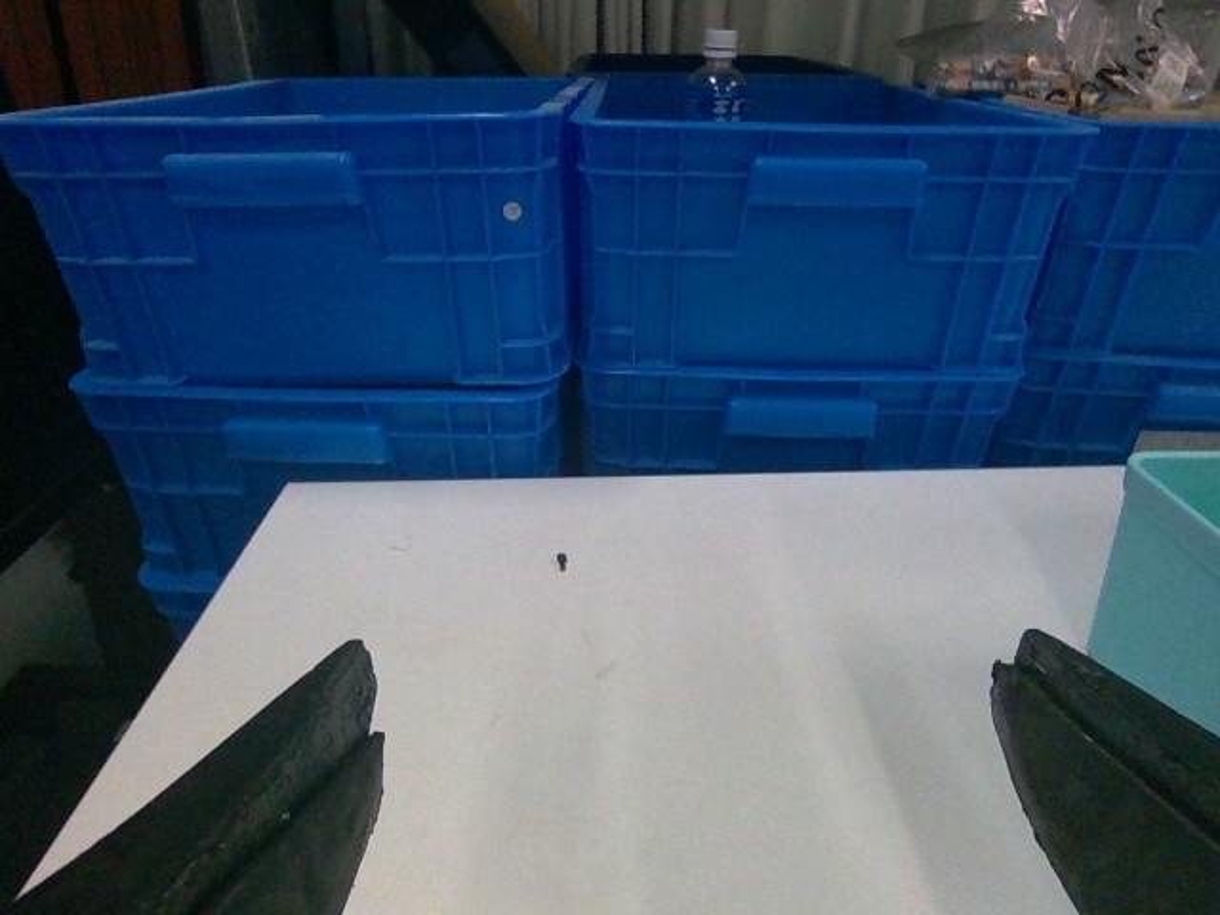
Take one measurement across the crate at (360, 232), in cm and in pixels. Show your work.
Real size ≈ 30.1 cm
Opposite edges: (46, 232), (563, 232)
Size in the image = 563 - 46 = 517 px
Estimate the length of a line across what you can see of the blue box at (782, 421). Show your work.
Real size ≈ 29.1 cm
Opposite edges: (586, 421), (996, 421)
Size in the image = 996 - 586 = 410 px
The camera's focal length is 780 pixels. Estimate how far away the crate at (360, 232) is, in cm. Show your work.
Distance = focal length * real size / size in the image = 780 * 30.1 / 517 = 45.4 cm
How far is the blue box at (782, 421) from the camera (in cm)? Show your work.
Distance = focal length * real size / size in the image = 780 * 29.1 / 410 = 55.4 cm
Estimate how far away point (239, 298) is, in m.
0.459
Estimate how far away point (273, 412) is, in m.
0.491
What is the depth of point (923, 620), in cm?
39.4
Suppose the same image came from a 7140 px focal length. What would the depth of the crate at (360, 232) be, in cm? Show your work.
Distance = focal length * real size / size in the image = 7140 * 30.1 / 517 = 415.7 cm
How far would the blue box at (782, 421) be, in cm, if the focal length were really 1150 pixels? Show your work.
Distance = focal length * real size / size in the image = 1150 * 29.1 / 410 = 81.6 cm
